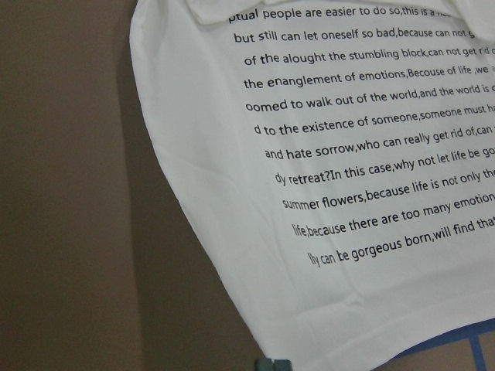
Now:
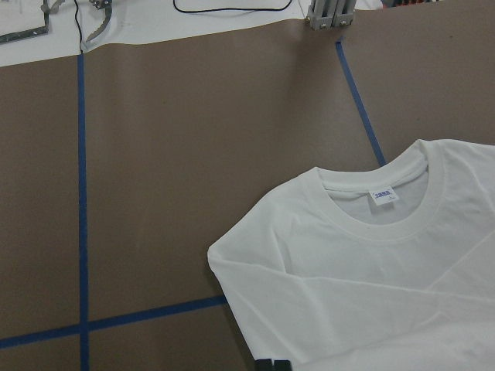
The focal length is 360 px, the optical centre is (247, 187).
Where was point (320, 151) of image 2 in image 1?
out of view
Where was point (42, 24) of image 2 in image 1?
out of view
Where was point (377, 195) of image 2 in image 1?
out of view
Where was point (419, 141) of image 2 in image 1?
out of view
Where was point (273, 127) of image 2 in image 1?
out of view
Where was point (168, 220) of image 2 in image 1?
out of view
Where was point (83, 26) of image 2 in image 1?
out of view
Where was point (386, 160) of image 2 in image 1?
out of view
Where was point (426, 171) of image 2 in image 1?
out of view
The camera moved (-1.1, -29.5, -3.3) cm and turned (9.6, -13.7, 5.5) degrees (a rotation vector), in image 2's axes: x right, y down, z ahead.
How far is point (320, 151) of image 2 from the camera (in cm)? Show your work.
Match in image 1: out of view, so can't triangulate
Depth: about 49.4 cm
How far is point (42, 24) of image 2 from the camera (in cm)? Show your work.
Match in image 1: out of view, so can't triangulate
Depth: about 72.5 cm
